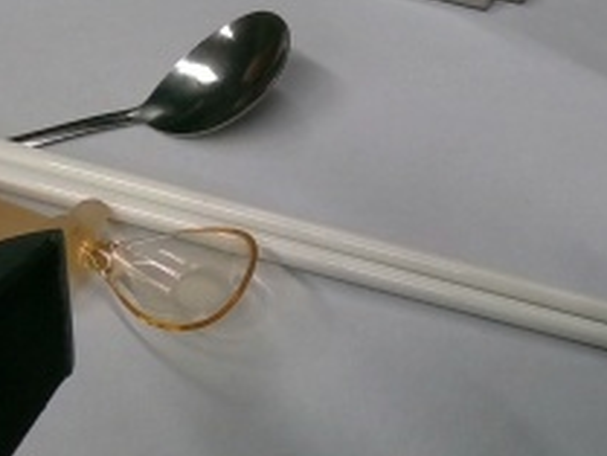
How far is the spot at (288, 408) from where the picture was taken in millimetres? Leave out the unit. 135
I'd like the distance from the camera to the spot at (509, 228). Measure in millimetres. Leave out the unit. 152
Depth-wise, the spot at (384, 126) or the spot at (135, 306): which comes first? spot at (135, 306)
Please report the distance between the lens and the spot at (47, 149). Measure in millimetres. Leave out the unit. 191
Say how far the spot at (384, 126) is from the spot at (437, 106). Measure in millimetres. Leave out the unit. 16
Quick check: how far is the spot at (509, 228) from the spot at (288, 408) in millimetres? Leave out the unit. 67
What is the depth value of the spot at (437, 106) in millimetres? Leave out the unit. 178
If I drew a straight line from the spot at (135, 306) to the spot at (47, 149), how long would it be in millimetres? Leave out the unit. 69
